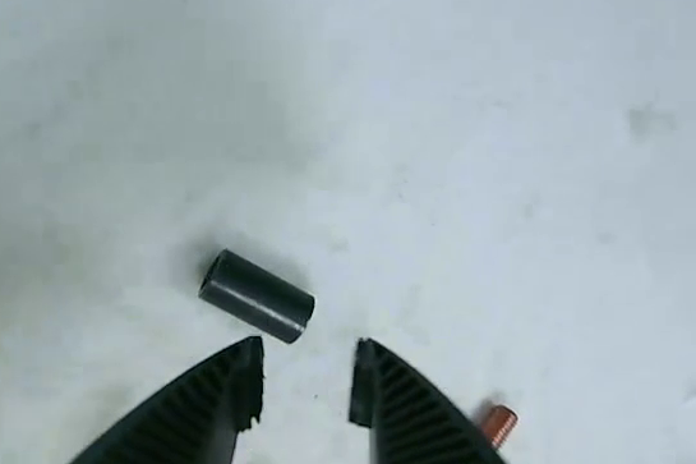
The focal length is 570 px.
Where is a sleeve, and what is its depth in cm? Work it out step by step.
Pixel: (256, 294)
Endpoints: (209, 270), (307, 325)
Apparent size = sqrt((307 - 209)^2 + (325 - 270)^2) = 112 px
Real size ≈ 3.5 cm
Distance from the camera = focal length * real size / apparent size = 570 * 3.5 / 112 = 17.8 cm
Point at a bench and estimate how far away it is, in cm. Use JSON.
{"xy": [493, 111], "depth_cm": 21.7}
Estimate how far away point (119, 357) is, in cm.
17.7
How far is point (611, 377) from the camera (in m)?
0.23
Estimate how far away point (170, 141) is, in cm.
18.3
